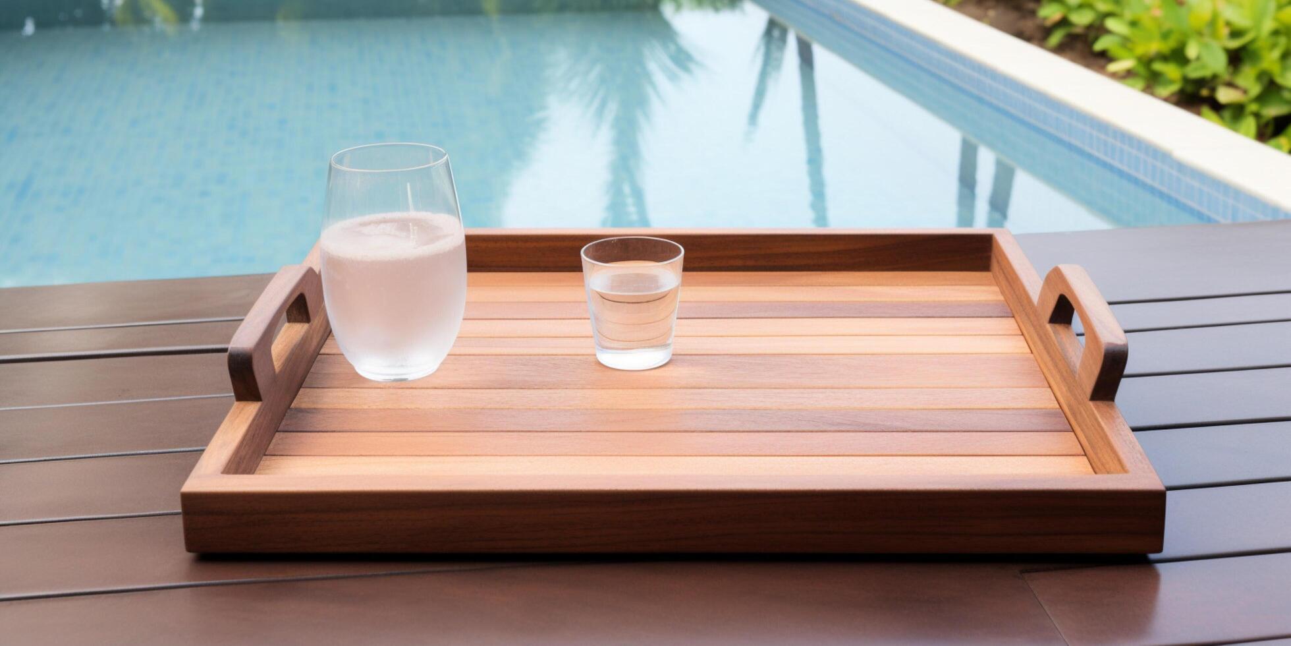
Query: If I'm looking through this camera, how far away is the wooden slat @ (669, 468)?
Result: 83.8 cm
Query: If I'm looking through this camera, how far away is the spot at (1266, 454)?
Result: 90.3 cm
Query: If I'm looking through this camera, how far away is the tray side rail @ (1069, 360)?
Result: 91.3 cm
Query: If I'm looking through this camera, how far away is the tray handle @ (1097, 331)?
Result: 87.7 cm
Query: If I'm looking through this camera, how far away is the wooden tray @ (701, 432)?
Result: 87.3 cm
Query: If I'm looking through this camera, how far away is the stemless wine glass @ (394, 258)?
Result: 88.2 cm
